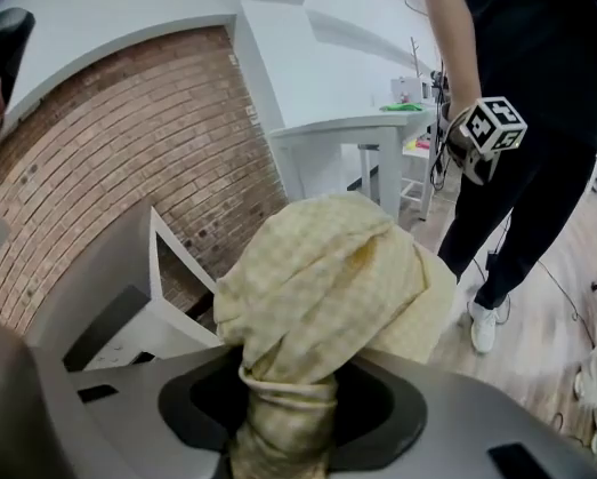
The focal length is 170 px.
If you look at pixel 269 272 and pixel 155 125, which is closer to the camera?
pixel 269 272

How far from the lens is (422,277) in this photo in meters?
0.090

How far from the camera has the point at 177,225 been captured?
75.2 centimetres

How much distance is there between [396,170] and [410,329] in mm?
477

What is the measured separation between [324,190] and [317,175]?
0.119 m

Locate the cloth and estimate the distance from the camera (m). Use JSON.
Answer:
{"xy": [316, 295], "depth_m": 0.066}

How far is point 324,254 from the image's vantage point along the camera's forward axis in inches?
2.88

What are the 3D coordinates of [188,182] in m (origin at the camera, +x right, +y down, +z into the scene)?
(-0.521, -0.284, 0.735)

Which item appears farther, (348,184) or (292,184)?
(348,184)

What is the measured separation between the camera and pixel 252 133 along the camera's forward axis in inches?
34.25

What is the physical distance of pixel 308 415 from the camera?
0.054 meters

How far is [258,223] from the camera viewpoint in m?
1.092

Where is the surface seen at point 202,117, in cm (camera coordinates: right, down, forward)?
(-44.3, -58.8, 67.3)

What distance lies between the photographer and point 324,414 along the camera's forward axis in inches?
2.18

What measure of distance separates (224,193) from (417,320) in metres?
0.968

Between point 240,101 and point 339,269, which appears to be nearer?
point 339,269

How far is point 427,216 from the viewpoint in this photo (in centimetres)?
109.4

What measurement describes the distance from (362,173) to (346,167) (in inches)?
8.97
